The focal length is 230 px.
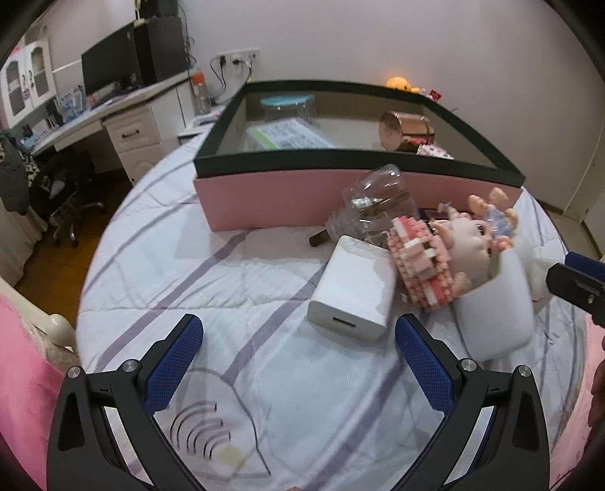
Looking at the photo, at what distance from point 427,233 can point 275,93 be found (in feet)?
0.95

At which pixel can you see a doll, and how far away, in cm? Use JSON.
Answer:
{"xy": [473, 242], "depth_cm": 10.4}

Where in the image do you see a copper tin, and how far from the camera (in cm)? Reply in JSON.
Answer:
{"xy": [401, 130], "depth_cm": 20.2}

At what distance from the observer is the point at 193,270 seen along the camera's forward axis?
0.452 feet

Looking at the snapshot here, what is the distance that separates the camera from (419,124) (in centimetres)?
20.3

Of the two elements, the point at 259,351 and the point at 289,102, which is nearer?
the point at 259,351

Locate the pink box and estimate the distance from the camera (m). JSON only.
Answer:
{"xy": [287, 200], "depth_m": 0.147}

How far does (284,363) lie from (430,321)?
8.6 cm

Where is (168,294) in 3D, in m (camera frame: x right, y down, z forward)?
(-0.079, 0.028, 0.126)

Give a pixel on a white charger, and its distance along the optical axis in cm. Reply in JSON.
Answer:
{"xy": [354, 289], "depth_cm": 10.9}

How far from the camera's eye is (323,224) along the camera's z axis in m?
0.16

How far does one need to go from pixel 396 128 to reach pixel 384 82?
120.4 centimetres

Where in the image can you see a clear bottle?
[373,204]

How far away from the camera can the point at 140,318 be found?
0.12 m

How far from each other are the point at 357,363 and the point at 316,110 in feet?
1.06

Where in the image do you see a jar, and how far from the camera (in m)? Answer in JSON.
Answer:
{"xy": [289, 106], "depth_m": 0.237}

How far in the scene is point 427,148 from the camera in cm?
19.1

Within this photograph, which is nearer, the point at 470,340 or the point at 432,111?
the point at 470,340

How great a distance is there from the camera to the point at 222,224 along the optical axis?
6.24 inches

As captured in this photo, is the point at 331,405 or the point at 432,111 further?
the point at 432,111

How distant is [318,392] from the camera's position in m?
0.10

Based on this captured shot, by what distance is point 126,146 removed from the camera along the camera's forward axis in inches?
31.61

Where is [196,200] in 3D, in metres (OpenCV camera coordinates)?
(-0.085, -0.041, 0.182)
